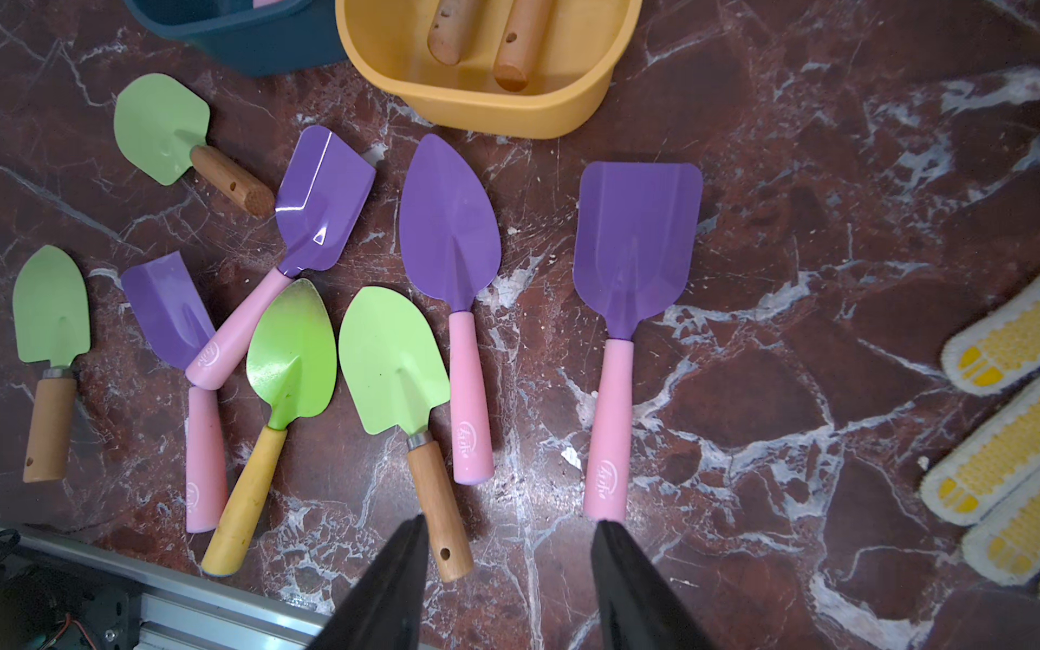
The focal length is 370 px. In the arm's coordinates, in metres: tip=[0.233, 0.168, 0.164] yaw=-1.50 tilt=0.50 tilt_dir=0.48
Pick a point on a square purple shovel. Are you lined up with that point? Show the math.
Square purple shovel: at (630, 247)
Going straight down, the gripper lands at: (559, 404)
Error right in the image ≈ 0.044 m
Error up in the image ≈ 0.096 m
Image right, in the arm's axes = (cos(yaw), sin(yaw)) = (cos(-1.50), sin(-1.50)) = (0.071, -0.997)
Image up, in the arm's axes = (-sin(yaw), cos(yaw)) = (0.997, 0.071)
Move = error right × image right + error up × image up = 0.044 × (0.071, -0.997) + 0.096 × (0.997, 0.071) = (0.099, -0.037) m
Goal = tip + move = (0.233, 0.168) + (0.099, -0.037) = (0.332, 0.131) m
Distance to move = √(0.099² + (-0.037)²) = 0.106 m
Lined up (within 0.02 m)? 0.106 ≥ 0.02, so no
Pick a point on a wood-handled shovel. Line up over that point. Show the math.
Wood-handled shovel: at (394, 359)
Going straight down, the gripper lands at: (559, 404)
Error right in the image ≈ -0.120 m
Error up in the image ≈ 0.026 m
Image right, in the arm's axes = (cos(yaw), sin(yaw)) = (cos(-1.50), sin(-1.50)) = (0.071, -0.997)
Image up, in the arm's axes = (-sin(yaw), cos(yaw)) = (0.997, 0.071)
Move = error right × image right + error up × image up = -0.120 × (0.071, -0.997) + 0.026 × (0.997, 0.071) = (0.017, 0.121) m
Goal = tip + move = (0.233, 0.168) + (0.017, 0.121) = (0.250, 0.289) m
Distance to move = √(0.017² + 0.121²) = 0.122 m
Lined up already (within 0.02 m)? 0.122 ≥ 0.02, so no
